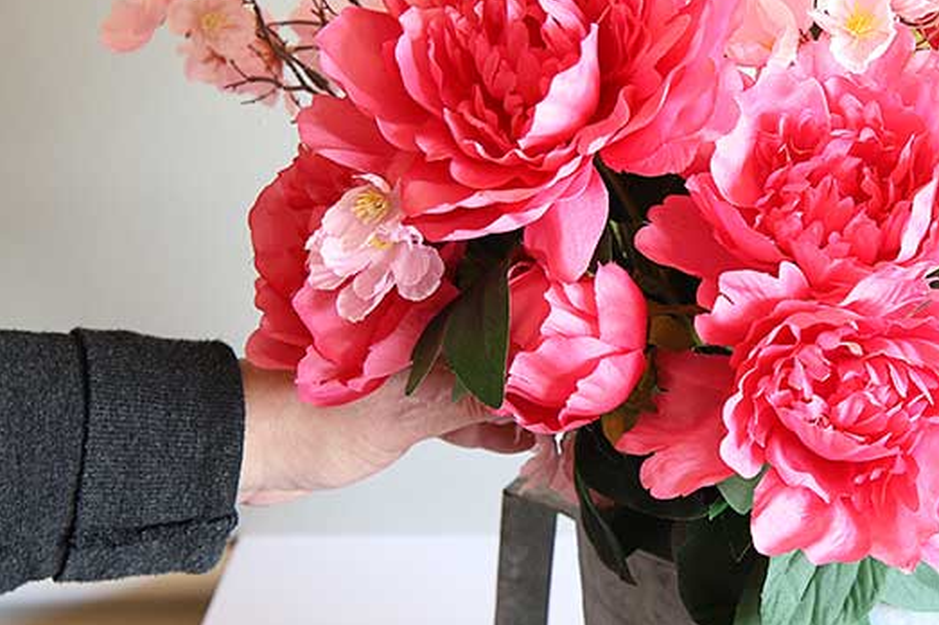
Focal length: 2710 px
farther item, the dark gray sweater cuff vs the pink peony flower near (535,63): dark gray sweater cuff
